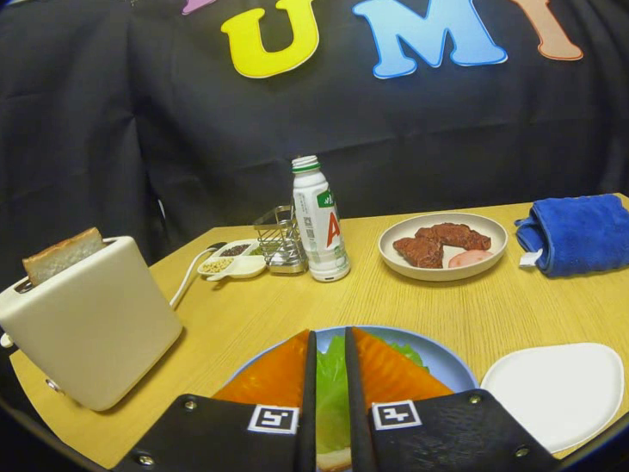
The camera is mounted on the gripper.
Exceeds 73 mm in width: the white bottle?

nope

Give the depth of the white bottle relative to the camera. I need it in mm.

about 387 mm

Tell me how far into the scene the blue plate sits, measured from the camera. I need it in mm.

about 179 mm

